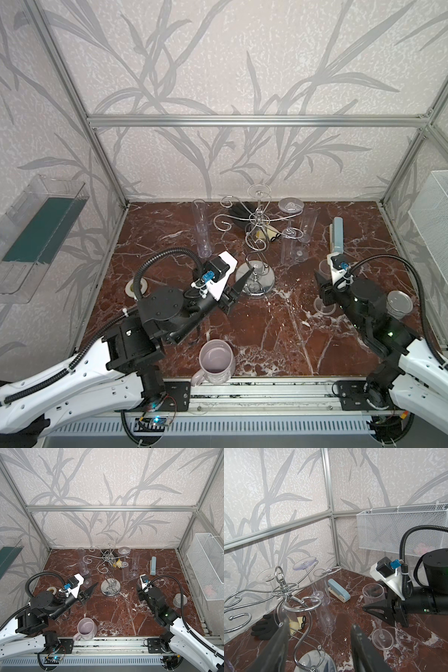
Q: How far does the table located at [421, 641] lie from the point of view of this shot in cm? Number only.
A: 47.2
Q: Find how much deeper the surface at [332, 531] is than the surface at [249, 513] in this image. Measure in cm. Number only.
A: 42.3
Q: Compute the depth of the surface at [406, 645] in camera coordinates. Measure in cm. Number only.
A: 46.2
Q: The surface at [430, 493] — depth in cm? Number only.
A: 56.8
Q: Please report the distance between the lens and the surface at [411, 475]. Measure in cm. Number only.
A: 58.0
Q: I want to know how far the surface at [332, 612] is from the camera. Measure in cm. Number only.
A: 61.2
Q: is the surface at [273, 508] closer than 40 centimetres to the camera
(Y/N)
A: N.
